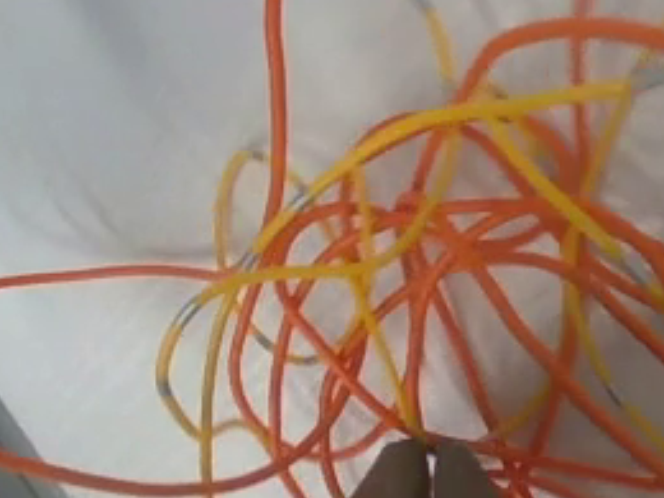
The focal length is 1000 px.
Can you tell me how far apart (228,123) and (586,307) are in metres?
0.07

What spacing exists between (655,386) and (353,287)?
50mm

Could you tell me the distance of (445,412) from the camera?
15.8 centimetres

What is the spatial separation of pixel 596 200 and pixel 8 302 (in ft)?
0.43

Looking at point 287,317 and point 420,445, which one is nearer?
point 420,445

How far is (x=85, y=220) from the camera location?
0.20 m

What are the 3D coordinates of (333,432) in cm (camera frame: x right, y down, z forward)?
(0.0, 3.2, 17.2)

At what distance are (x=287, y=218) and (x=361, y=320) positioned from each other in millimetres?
21

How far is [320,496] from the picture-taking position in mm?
177

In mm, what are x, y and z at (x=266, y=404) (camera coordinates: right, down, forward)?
(-12, 28, 181)

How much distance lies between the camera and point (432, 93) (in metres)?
0.15

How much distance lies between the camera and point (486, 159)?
0.481 ft

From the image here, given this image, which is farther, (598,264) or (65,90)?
(65,90)

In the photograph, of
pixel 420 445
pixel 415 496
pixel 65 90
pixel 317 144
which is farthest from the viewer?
pixel 65 90

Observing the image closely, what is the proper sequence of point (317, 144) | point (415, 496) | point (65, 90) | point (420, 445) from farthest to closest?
point (65, 90)
point (317, 144)
point (420, 445)
point (415, 496)

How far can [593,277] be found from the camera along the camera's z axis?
140mm

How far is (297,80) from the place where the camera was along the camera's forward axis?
165 mm

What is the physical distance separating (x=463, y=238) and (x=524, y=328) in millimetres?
16

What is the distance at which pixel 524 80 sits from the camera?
0.467ft

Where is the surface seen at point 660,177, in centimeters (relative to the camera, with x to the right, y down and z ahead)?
(4.4, -1.0, 13.3)

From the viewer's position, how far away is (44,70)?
19.8cm

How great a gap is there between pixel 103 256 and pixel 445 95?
0.08 m

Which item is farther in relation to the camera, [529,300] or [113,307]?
[113,307]
